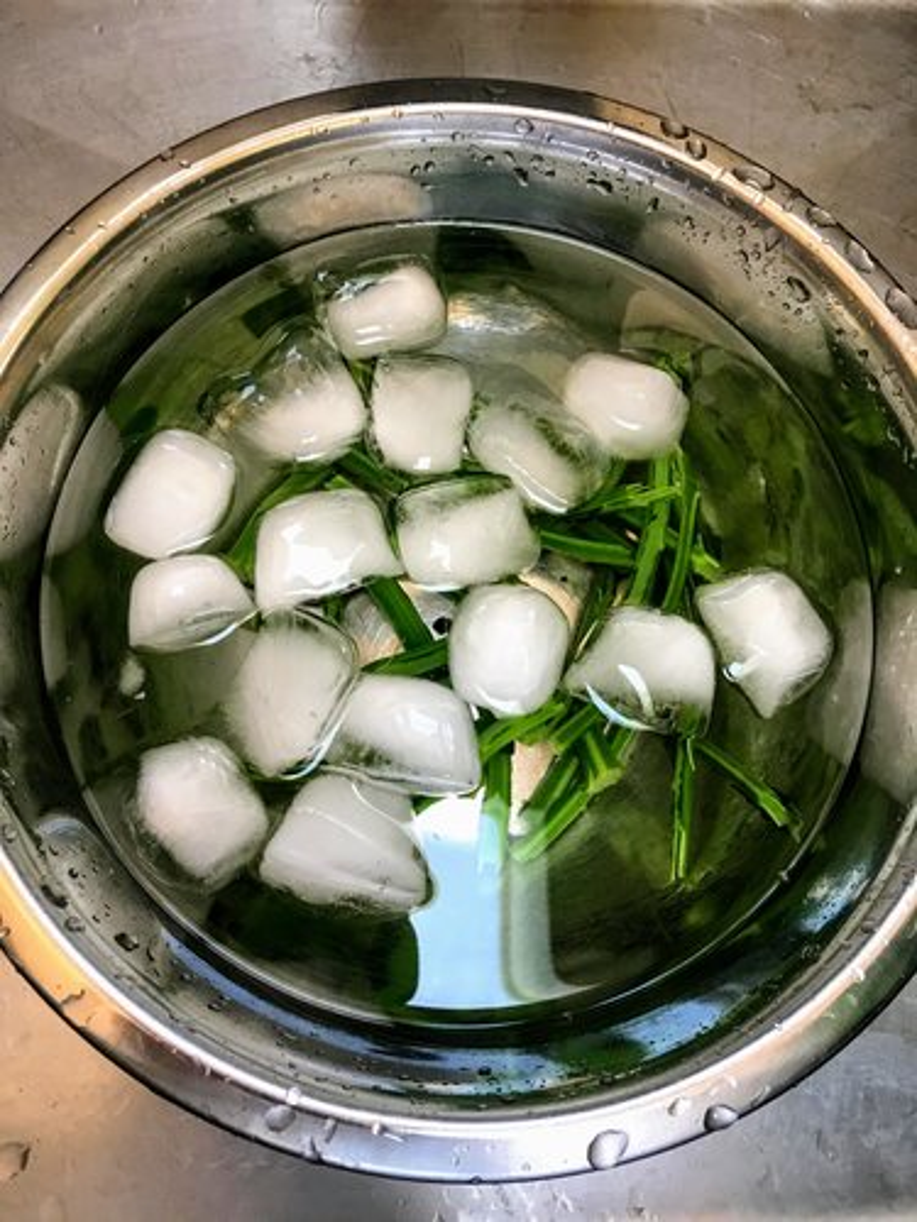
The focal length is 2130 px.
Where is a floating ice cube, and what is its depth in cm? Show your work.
Location: (348, 849)
Edges: (275, 832), (424, 866)
Apparent size = √((424 − 275)² + (866 − 832)²) = 153 px
True size ≈ 3.6 cm
Depth = focal length × true size / apparent size = 2130 × 3.6 / 153 = 50.1 cm
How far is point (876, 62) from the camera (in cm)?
57.0
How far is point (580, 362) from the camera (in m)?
0.524
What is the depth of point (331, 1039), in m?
0.479
